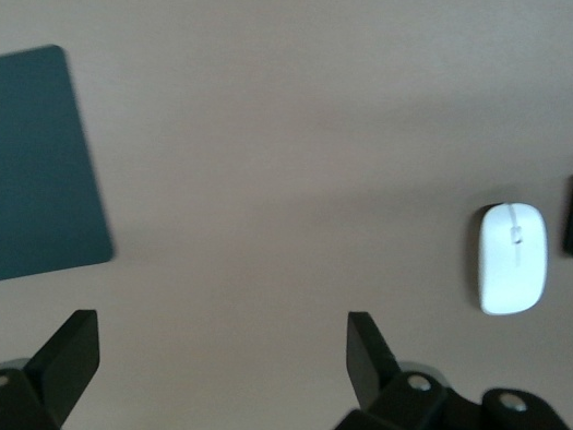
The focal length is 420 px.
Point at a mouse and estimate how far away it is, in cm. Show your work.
Pixel: (513, 251)
Opposite edges: (479, 259), (546, 259)
Size in the image = 546 - 479 = 67 px
Actual size ~ 6.0 cm
Depth = focal length * actual size / size in the image = 420 * 6.0 / 67 = 37.6 cm
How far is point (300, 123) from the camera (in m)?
0.391
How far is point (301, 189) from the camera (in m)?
0.403
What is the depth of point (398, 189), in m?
0.404
